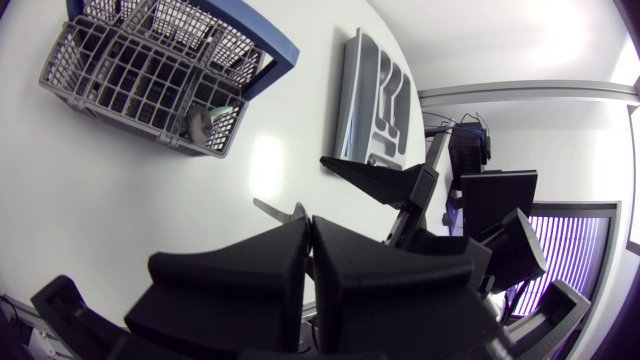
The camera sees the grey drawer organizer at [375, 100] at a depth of 0.504 m.
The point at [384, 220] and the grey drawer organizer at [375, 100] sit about 0.347 m from each other.
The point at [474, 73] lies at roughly 0.873 m from the camera.
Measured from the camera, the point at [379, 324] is 0.032 m away.
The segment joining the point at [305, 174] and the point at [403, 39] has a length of 0.775 m.
